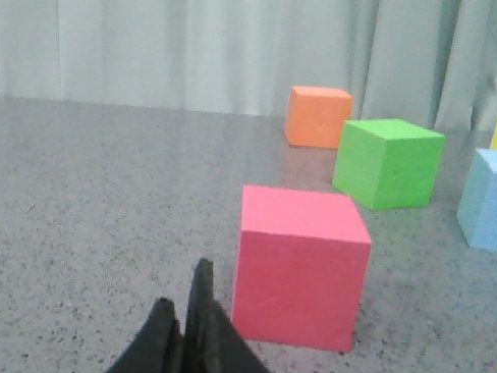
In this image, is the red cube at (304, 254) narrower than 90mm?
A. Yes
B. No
A
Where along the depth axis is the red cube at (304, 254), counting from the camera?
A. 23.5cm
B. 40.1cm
A
